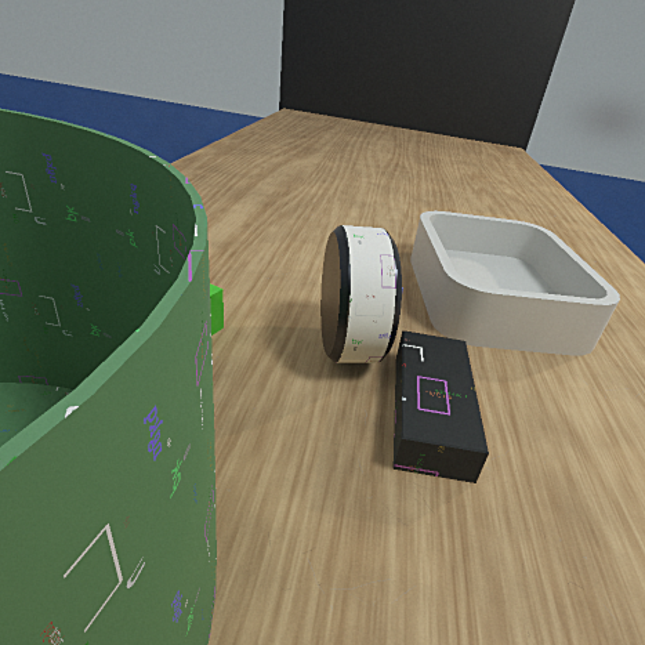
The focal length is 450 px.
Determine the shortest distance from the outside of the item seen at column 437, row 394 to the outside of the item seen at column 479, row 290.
3.3 centimetres

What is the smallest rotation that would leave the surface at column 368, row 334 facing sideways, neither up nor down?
2°

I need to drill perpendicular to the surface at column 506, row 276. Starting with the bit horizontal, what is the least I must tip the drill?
90°

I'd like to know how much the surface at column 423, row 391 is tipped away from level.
0°

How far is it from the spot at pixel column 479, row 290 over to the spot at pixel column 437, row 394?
9.8 centimetres

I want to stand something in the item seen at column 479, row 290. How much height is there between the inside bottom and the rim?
3.6 centimetres

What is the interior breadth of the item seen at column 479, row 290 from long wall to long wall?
11.7 centimetres

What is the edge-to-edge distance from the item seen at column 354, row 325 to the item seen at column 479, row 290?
5.5 centimetres

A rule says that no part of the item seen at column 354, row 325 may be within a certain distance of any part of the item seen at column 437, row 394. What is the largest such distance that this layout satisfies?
0.8 centimetres

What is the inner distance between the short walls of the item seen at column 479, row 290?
15.0 centimetres

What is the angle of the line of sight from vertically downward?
57°

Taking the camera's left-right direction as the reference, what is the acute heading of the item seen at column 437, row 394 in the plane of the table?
81°

